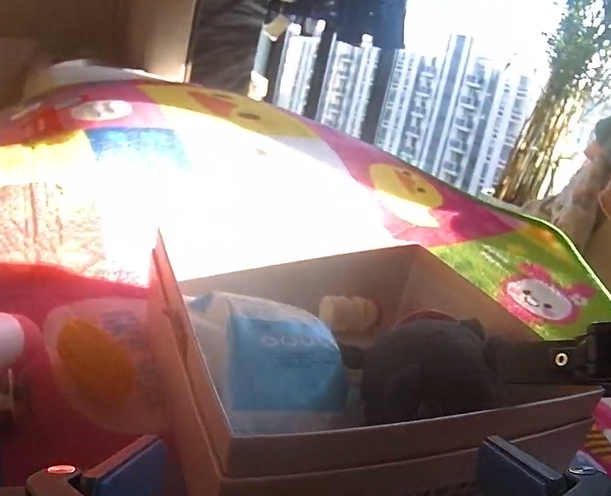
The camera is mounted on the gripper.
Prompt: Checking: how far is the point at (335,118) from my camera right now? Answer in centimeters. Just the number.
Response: 350.3

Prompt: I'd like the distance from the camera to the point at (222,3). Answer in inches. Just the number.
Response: 52.3

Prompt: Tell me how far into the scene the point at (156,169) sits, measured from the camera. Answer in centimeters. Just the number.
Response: 45.1

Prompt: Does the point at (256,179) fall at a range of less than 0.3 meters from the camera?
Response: no

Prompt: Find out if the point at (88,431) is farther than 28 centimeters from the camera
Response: no

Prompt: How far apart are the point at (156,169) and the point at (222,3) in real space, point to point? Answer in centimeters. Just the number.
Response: 108.6

